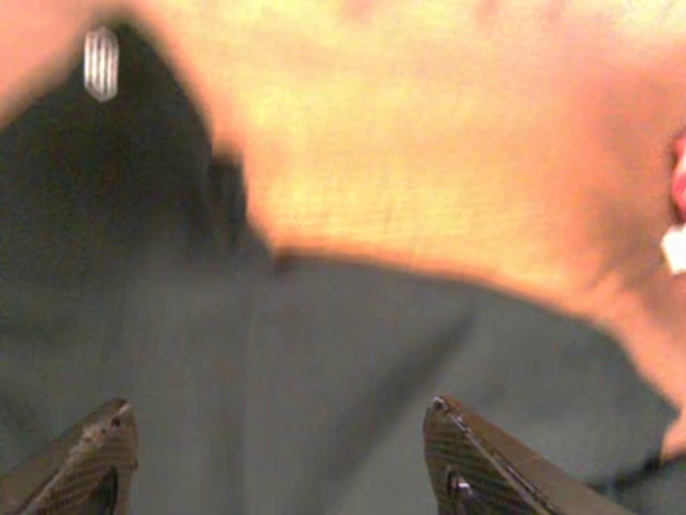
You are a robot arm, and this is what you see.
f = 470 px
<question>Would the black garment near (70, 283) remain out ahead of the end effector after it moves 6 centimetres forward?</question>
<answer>yes</answer>
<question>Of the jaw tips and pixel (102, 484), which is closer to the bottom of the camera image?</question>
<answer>pixel (102, 484)</answer>
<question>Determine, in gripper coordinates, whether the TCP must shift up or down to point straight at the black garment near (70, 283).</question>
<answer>down</answer>
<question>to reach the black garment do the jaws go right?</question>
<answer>no</answer>
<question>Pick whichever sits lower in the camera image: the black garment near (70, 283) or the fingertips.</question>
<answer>the fingertips</answer>
